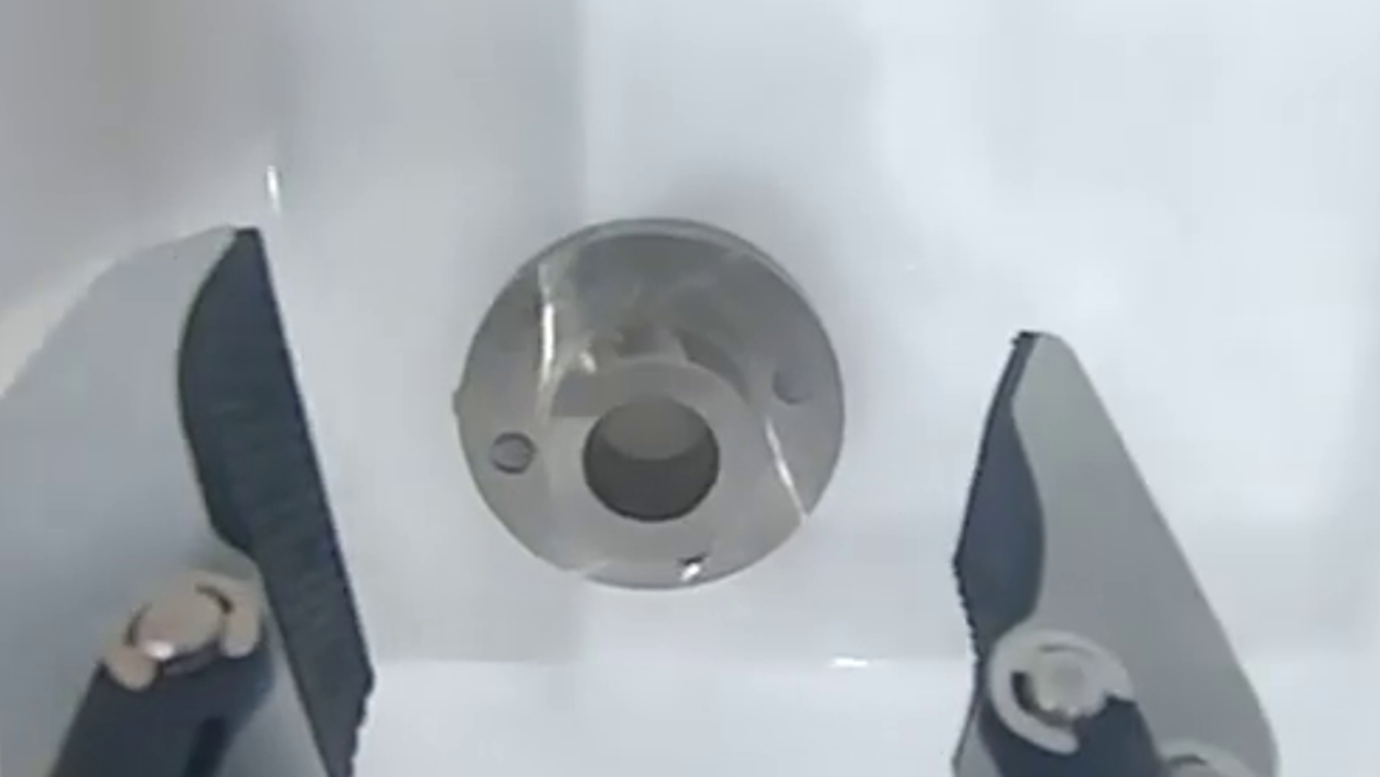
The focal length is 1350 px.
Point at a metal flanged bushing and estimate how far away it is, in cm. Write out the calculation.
Pixel: (651, 395)
Opposite edges: (457, 403), (840, 403)
Apparent size = 840 − 457 = 383 px
True size ≈ 5.3 cm
Distance = focal length × true size / apparent size = 1350 × 5.3 / 383 = 18.7 cm
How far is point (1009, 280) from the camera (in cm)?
19.1
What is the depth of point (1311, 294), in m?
0.191
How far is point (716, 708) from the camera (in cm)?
21.2
